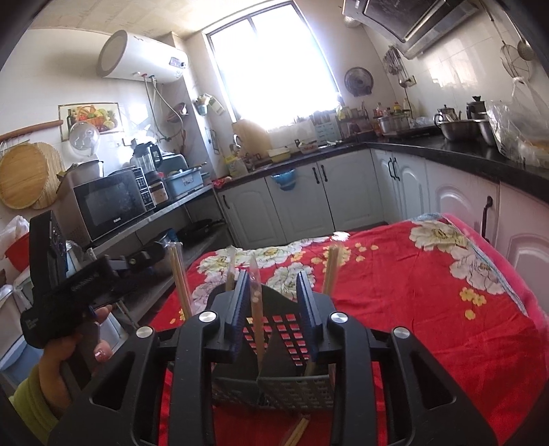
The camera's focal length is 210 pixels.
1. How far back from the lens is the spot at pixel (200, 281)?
That's 52.8 cm.
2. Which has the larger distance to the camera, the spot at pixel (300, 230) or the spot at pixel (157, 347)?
That would be the spot at pixel (300, 230).
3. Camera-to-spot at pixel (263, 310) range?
It's roughly 20.0 cm from the lens.
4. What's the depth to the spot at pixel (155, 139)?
The depth is 155.3 cm.
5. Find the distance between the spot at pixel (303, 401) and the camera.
The depth is 15.1 cm.
